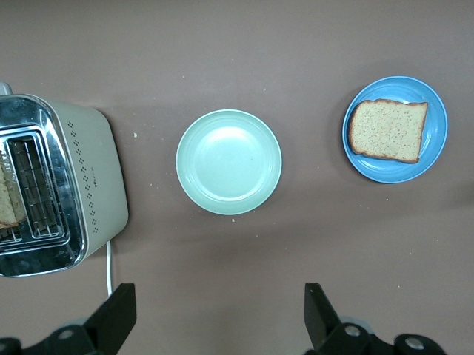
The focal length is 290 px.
If the end effector travels 30 centimetres straight along where it's pointed, does it stop short of the toaster at (60, 159)? True or false?
Answer: False
How much left-right adjustment before the fingers are lined up with the toaster at (60, 159)? Round it.
Answer: Left 23 centimetres
